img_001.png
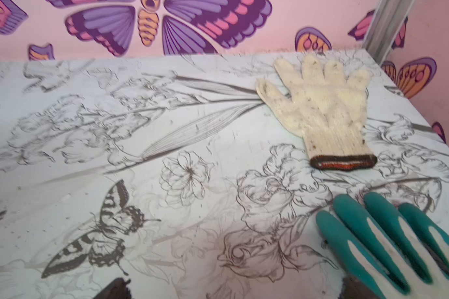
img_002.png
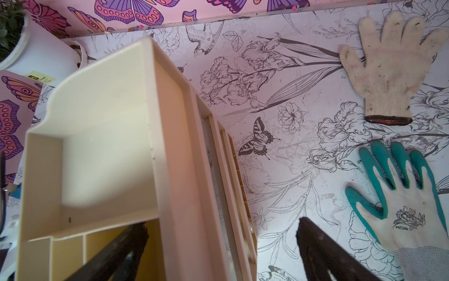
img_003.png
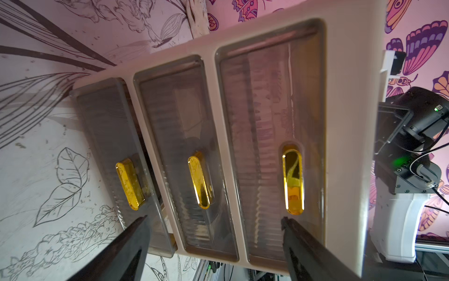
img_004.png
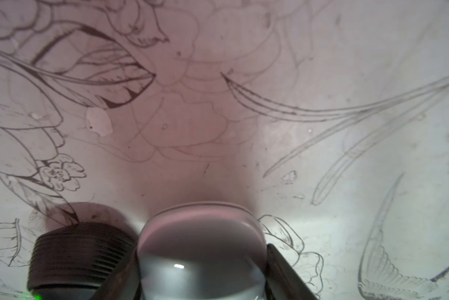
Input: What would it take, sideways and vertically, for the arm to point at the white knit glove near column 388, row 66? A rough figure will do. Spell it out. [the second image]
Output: Right by thirty-two centimetres, up by seven centimetres.
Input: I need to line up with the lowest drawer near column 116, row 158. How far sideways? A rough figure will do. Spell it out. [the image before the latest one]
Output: Left by ten centimetres.
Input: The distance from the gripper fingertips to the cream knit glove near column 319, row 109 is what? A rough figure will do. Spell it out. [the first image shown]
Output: Twenty-four centimetres.
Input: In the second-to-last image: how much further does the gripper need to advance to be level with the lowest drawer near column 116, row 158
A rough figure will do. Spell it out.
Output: Seven centimetres.
